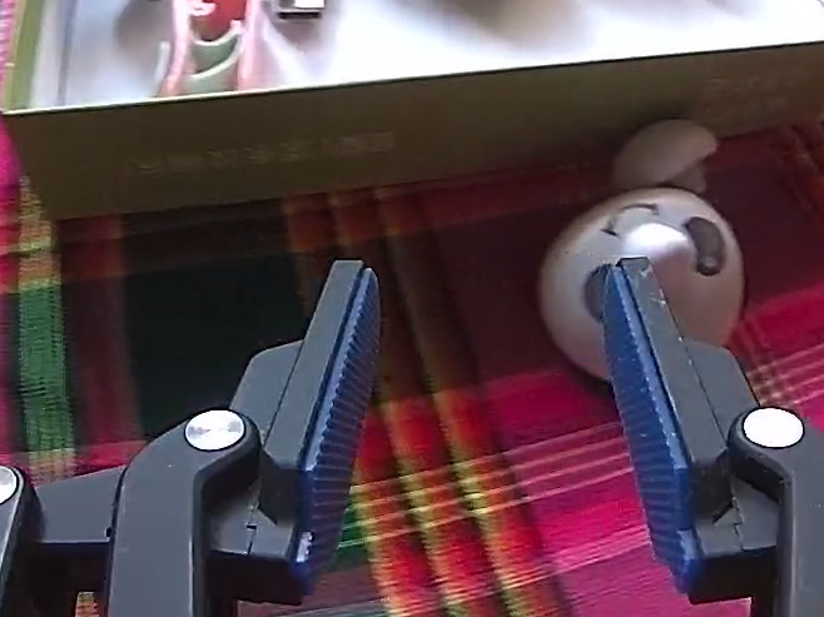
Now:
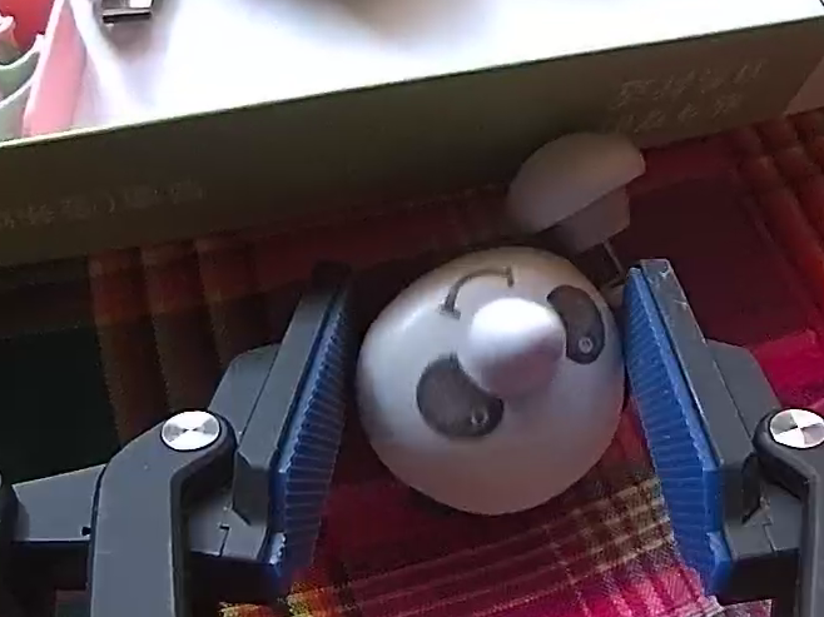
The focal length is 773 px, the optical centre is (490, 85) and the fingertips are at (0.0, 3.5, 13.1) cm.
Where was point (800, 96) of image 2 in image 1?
out of view
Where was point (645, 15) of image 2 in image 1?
[715, 34]
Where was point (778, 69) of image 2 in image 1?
[815, 79]
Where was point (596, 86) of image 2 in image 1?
[685, 82]
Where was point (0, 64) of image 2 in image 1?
[204, 41]
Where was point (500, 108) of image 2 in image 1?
[608, 97]
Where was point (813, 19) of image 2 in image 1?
out of view
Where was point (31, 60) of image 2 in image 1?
[232, 40]
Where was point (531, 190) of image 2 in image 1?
[640, 155]
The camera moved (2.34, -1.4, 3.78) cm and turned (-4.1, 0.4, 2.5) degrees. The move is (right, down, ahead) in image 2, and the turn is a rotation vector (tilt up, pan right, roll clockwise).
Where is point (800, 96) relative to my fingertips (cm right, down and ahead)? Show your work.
Match in image 1: out of view, so can't triangulate
Estimated depth ≈ 14.4 cm
Right of the camera ≈ 6.1 cm
Down from the camera ≈ 0.2 cm
From the fingertips = (right, down, depth) - fingertips = (6.1, 0.2, 14.4) - (0.0, 3.5, 13.1) = (6.1, -3.3, 1.3) cm
If I closed now, would that point be between the fingertips? no
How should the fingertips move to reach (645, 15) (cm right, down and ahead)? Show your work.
Match in image 1: (715, 34)
Lens distortion: too large to triangulate
Estimated depth ≈ 16.2 cm
Right of the camera = (x - centre x) · depth / focal length = (645 - 490) · 16.2 / 773 = 3.2 cm
Down from the camera = (y - centre y) · depth / focal length = (15 - 85) · 16.2 / 773 = -1.5 cm
From the fingertips = (right, down, depth) - fingertips = (3.2, -1.5, 16.2) - (0.0, 3.5, 13.1) = (3.2, -5.0, 3.1) cm
If I closed now, would that point be between the fingertips? no
